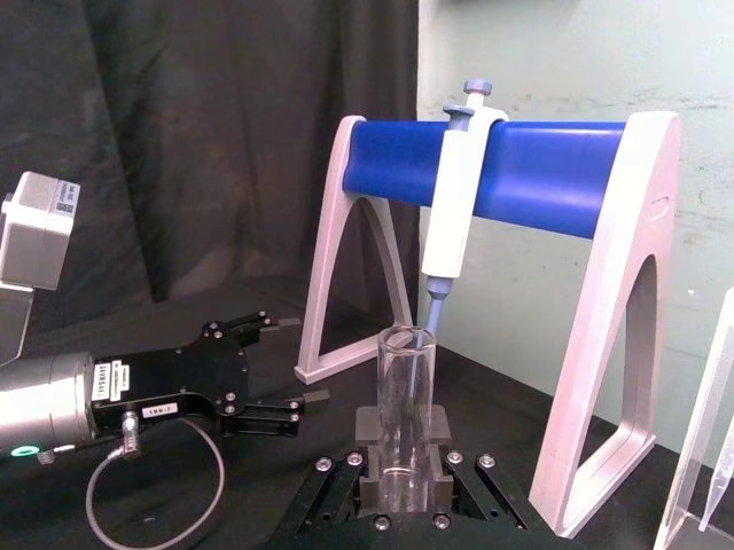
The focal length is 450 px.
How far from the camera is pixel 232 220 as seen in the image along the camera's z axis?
77.0cm

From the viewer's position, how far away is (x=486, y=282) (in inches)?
33.90

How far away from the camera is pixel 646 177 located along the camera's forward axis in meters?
0.239

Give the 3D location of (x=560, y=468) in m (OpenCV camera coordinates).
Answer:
(0.119, 0.118, 0.275)

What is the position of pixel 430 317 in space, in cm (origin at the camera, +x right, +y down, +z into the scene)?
(4.9, 3.2, 34.0)

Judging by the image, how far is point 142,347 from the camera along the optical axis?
0.583m

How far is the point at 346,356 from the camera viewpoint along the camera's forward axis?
1.735 feet

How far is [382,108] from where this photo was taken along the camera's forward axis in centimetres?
78.9

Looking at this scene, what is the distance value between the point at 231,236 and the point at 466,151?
56.1 centimetres

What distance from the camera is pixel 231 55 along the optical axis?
2.245 feet

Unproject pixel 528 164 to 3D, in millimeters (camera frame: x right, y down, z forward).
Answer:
(107, -74, 297)

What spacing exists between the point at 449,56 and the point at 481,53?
0.216ft

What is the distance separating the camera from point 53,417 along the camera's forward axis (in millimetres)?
262

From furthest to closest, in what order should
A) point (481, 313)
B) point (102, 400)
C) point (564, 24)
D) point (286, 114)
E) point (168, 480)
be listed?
1. point (481, 313)
2. point (286, 114)
3. point (564, 24)
4. point (168, 480)
5. point (102, 400)

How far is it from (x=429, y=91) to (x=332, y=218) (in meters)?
0.495

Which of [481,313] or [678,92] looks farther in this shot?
[481,313]

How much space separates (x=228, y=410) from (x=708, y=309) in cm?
62.0

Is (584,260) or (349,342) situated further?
(584,260)

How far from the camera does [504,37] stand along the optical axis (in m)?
0.706

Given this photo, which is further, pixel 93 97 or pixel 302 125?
pixel 302 125

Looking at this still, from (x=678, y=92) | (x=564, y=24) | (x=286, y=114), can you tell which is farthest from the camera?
(x=286, y=114)

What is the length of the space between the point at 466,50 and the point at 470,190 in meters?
0.557

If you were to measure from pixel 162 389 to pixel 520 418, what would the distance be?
0.320 m
